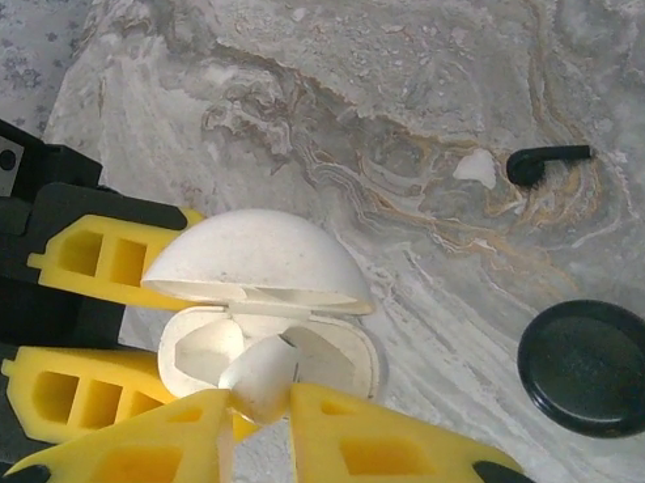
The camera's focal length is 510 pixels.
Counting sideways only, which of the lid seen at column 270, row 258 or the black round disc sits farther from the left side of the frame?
The black round disc.
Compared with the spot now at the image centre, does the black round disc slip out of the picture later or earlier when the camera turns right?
Later.
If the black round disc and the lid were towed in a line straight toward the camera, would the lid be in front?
Yes.
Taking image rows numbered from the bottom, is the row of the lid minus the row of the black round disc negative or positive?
Positive.
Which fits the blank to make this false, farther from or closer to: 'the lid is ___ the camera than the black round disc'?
Farther from.
